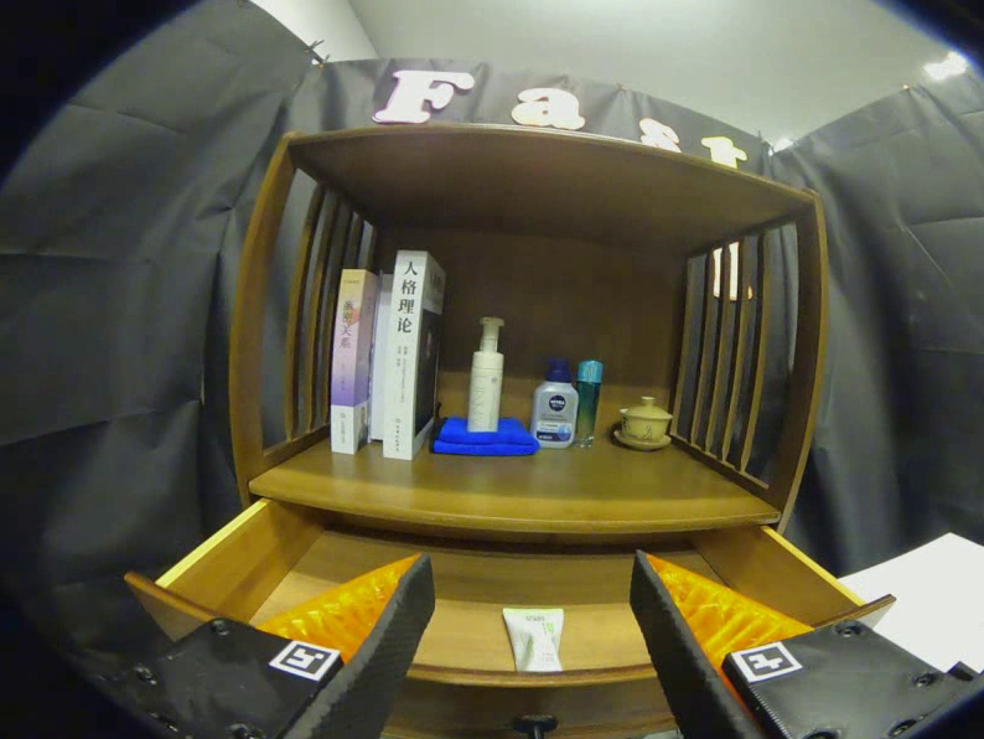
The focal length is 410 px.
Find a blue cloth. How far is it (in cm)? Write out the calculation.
Location: (459, 442)
Opposite edges: (437, 435), (534, 437)
Span in pixels = sqrt((534 - 437)**2 + (437 - 435)**2) = 97 px
Actual span ~ 12.3 cm
Depth = focal length * actual span / span in pixels = 410 * 12.3 / 97 = 52.0 cm
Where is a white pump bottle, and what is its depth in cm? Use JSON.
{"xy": [486, 376], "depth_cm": 54.3}
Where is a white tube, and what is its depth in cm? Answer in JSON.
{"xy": [529, 621], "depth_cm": 30.0}
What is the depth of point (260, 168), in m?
0.679
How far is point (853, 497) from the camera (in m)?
0.807
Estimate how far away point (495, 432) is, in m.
0.555
